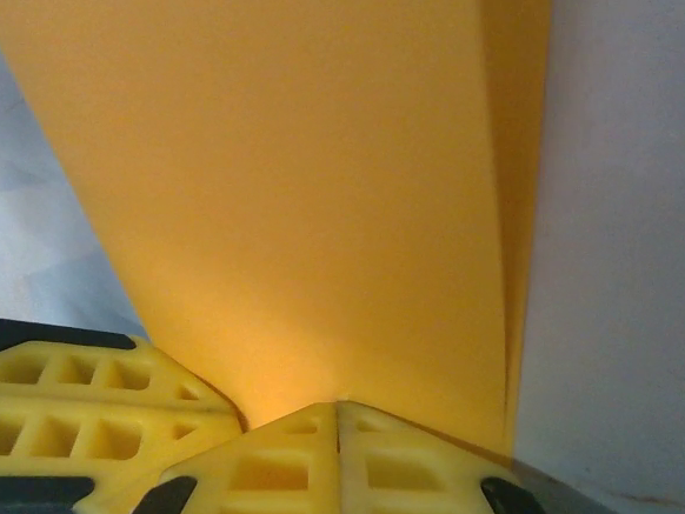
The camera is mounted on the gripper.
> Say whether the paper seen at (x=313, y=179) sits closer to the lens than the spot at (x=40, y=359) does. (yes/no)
yes
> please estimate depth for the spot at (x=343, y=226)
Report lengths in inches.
The camera is 2.8 inches from the spot at (x=343, y=226).
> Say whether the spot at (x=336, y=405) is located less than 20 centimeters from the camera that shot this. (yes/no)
yes
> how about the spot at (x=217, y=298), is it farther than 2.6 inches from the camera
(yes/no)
yes
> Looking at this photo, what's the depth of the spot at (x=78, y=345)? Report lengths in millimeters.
It's 119 millimeters away.
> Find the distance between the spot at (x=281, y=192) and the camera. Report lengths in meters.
I'd say 0.077 meters.
